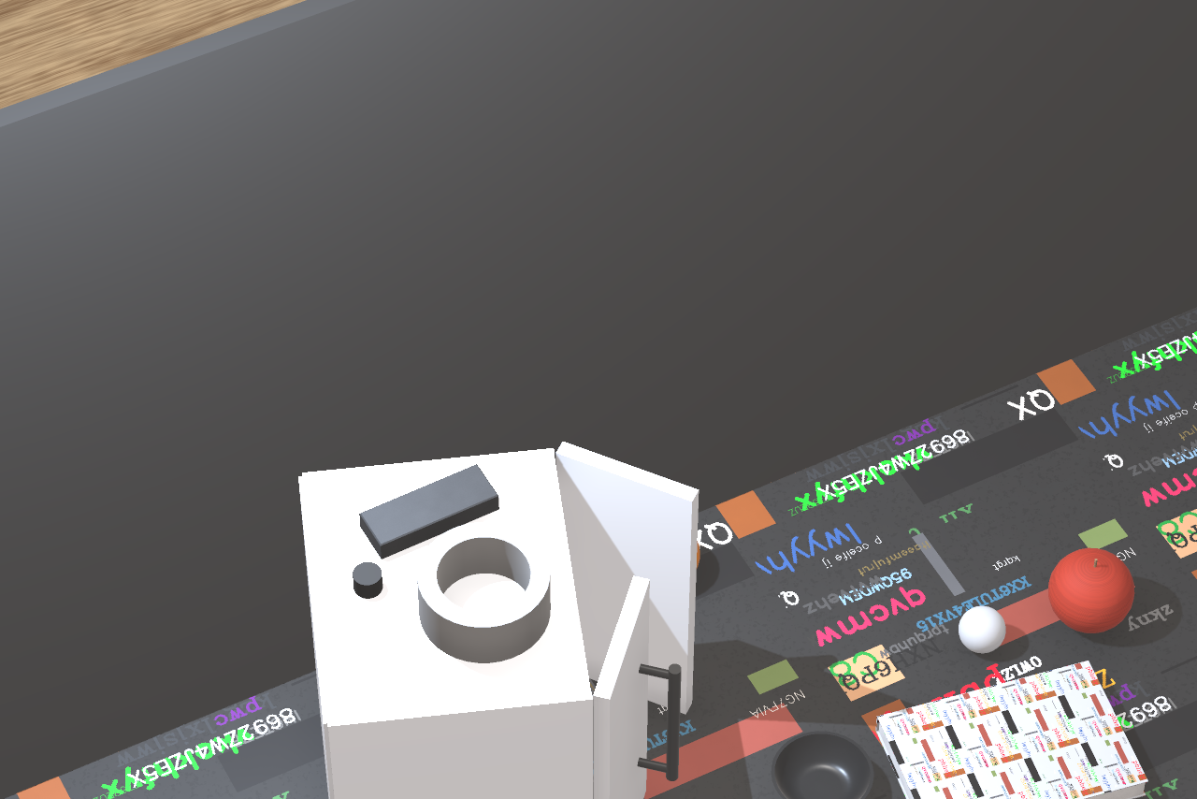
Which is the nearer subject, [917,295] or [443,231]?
[443,231]

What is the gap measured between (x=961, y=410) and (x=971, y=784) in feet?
1.469

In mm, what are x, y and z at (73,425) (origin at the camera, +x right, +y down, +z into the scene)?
(-490, 24, 3700)

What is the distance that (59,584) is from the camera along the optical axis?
12.655 feet

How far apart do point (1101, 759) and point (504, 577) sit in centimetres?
59.4

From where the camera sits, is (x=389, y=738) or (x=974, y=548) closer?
(x=389, y=738)

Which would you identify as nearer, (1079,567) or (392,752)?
(392,752)

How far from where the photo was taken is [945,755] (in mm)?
3493

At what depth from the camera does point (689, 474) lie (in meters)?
4.244

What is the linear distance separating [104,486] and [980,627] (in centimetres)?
85.4

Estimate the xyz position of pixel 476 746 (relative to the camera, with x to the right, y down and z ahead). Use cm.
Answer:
(-9.9, 28.1, 320.9)

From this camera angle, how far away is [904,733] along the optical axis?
138.11 inches

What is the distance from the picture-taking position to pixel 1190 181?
431.0cm

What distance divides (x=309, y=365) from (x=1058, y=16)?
0.840 metres

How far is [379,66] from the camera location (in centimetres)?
355.6

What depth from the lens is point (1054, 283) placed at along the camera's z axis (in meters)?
4.321

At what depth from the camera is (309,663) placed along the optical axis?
4.152 meters
